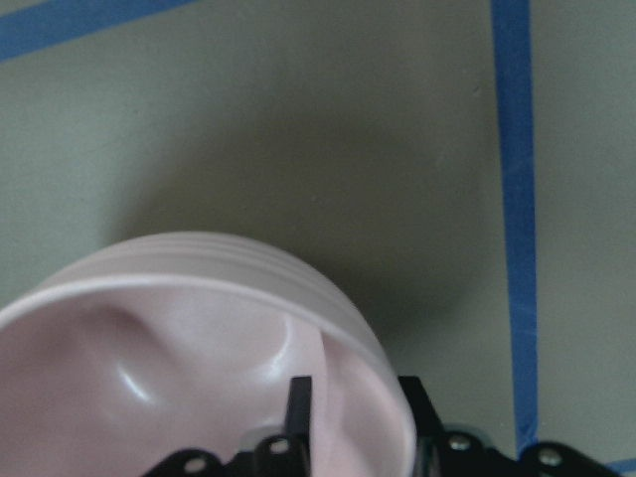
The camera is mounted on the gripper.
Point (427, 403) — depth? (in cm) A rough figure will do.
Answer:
Approximately 14 cm.
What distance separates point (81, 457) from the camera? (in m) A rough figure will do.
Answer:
Approximately 0.15 m.
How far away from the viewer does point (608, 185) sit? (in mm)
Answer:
Approximately 145 mm.
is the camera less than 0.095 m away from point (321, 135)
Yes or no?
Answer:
No.
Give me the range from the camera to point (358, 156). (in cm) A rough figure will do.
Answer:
Approximately 14 cm.
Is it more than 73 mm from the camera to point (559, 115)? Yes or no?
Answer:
Yes.
